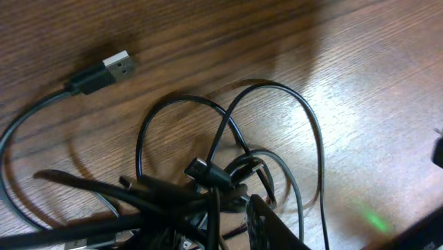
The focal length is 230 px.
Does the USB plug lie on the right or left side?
Left.
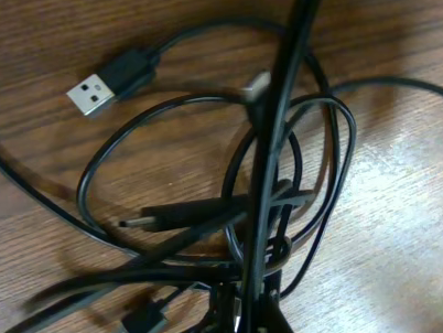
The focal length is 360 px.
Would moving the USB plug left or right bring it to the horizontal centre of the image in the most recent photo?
Right.
